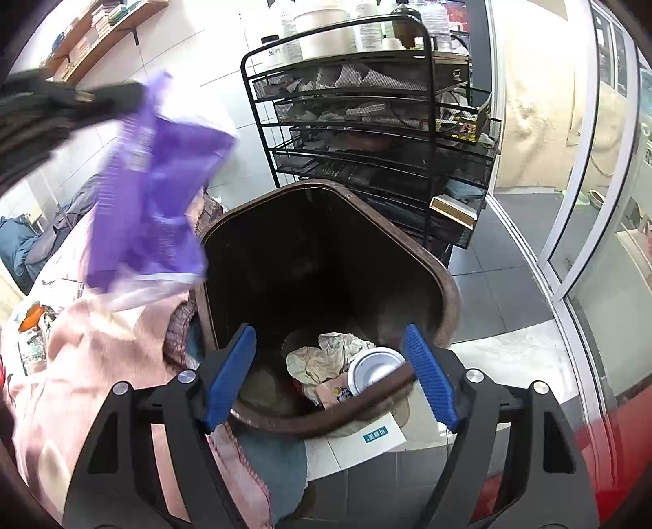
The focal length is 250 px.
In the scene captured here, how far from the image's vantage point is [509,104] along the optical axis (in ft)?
2.797

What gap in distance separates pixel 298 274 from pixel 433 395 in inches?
14.54

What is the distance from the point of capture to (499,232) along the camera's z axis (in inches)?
41.64

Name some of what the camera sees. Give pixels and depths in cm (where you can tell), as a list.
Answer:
- white plastic lid [377, 368]: 34.1 cm
- pink blanket [102, 366]
- brown trash bin [428, 261]: 20.8 cm
- pinkish carton [336, 393]: 35.6 cm

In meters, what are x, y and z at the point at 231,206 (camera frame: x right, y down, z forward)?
(-0.600, -0.346, 1.412)

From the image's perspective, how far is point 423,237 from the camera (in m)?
0.506

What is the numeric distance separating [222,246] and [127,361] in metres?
0.219

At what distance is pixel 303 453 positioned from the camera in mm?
325

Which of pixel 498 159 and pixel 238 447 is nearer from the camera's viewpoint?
pixel 238 447

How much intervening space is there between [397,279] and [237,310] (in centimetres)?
21.0

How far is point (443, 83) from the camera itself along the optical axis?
311 mm

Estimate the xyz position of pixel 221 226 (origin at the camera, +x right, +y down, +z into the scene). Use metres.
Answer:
(-0.149, -0.050, 0.318)

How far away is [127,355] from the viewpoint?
13.0 cm

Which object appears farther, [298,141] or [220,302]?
[298,141]

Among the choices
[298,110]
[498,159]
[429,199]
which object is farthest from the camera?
[498,159]

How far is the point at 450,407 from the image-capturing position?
6.2cm

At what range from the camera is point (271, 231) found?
368 mm

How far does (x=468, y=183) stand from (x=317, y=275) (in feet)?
1.051
